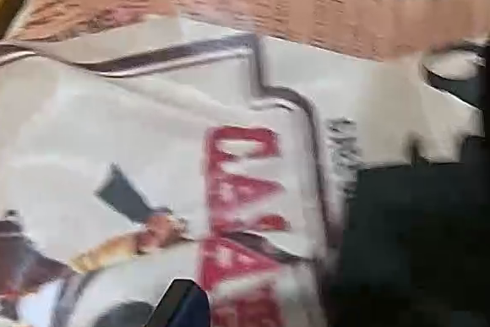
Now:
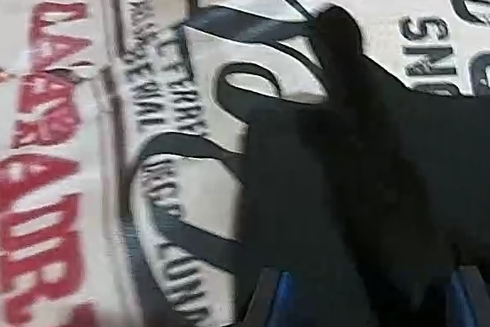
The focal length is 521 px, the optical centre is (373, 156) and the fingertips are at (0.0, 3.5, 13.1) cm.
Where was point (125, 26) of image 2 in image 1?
[326, 174]
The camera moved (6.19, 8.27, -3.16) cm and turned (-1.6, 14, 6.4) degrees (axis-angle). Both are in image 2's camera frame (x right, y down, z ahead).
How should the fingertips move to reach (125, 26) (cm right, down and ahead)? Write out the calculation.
Same point in image 1: (326, 174)
Lens distortion: too large to triangulate
Estimated depth ~ 27.8 cm
Right of the camera ~ -14.8 cm
Down from the camera ~ -7.7 cm
From the fingertips = (right, down, depth) - fingertips = (-14.8, -7.7, 27.8) - (0.0, 3.5, 13.1) = (-14.8, -11.2, 14.7) cm
Between the fingers? no
